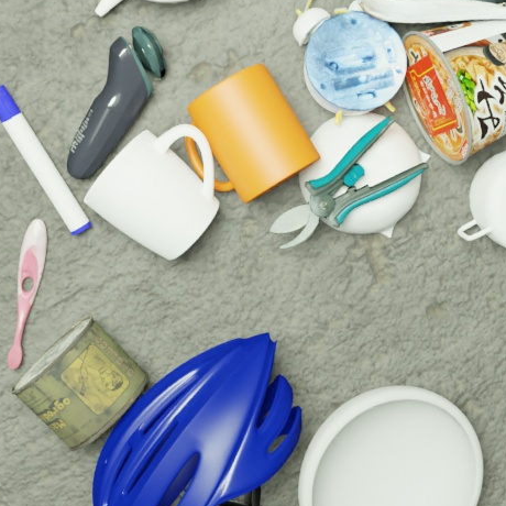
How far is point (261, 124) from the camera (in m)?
0.84
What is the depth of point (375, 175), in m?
0.89
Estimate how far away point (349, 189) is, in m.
0.87
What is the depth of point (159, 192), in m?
0.82
